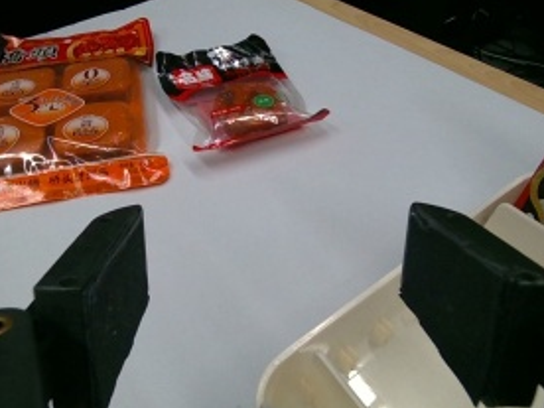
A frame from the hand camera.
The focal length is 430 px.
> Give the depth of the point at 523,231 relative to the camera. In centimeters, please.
22.0 centimeters
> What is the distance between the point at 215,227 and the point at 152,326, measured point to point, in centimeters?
8.0 centimeters
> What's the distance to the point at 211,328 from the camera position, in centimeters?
24.1 centimeters
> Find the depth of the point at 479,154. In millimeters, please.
346 millimeters
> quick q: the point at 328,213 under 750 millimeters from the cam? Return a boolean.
true
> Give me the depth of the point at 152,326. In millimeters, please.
240 millimeters
